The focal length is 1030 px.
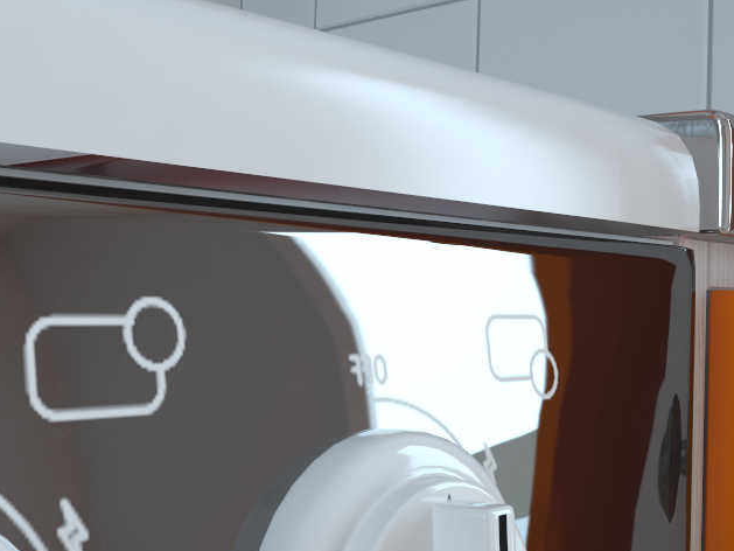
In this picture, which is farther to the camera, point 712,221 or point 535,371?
point 712,221

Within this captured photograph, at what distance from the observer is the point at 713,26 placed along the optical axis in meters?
0.66

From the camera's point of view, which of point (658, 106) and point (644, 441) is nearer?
point (644, 441)

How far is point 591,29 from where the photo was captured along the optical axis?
72 cm

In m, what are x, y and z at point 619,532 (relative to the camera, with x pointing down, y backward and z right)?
(0.06, -0.23, 0.05)

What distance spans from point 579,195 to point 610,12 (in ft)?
1.73

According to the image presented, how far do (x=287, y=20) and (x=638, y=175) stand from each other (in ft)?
2.46

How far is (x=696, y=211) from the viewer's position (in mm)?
267

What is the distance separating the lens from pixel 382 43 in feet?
2.83

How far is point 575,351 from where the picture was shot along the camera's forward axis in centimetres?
22

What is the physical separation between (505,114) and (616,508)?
9 centimetres

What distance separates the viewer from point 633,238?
0.27m

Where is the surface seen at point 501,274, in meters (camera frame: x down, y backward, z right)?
(0.00, -0.20, 0.03)

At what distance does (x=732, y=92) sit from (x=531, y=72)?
154 mm

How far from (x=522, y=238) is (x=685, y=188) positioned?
2.8 inches

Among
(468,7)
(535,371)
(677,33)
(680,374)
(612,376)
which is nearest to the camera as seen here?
(535,371)

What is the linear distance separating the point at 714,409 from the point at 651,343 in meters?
0.06

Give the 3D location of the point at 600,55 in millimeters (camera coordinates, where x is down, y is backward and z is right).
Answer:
(-152, -717, 161)

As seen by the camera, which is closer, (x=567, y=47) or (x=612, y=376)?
(x=612, y=376)

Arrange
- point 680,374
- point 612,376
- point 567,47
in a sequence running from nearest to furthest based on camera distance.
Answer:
point 612,376 < point 680,374 < point 567,47

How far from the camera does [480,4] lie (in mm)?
795

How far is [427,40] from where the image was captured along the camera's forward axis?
2.72 ft

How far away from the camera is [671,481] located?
0.82 feet
